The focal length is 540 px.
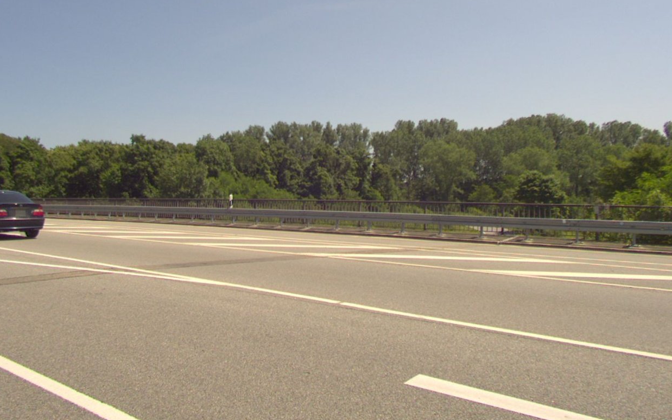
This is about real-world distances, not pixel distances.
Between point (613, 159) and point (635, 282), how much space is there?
2954 cm

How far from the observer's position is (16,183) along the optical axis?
225ft

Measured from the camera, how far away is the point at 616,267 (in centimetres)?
1109

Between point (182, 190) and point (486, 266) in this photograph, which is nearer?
point (486, 266)

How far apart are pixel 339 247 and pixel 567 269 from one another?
572 centimetres

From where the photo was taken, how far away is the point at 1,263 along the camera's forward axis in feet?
32.6

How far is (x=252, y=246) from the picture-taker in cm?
1465

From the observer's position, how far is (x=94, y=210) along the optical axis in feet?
93.0

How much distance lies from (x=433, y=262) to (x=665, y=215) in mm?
8122

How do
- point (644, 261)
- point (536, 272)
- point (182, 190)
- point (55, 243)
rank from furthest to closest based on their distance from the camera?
point (182, 190)
point (55, 243)
point (644, 261)
point (536, 272)

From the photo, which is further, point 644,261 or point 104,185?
point 104,185

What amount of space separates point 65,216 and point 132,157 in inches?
2016

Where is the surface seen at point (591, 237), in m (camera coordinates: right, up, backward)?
(7.36, -0.76, -16.58)

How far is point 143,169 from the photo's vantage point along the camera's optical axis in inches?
2417

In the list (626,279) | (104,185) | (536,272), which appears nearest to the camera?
(626,279)

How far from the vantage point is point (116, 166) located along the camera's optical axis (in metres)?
74.5

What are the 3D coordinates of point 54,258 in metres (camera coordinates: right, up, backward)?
(-5.95, -1.00, -11.01)

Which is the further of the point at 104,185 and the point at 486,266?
the point at 104,185

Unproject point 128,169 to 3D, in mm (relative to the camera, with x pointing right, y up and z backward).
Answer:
(-24251, 4602, -61254)

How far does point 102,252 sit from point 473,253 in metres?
8.85

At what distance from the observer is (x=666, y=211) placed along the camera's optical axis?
15.6 m

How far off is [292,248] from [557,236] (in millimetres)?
8302

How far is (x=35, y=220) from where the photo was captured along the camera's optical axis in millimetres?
13650
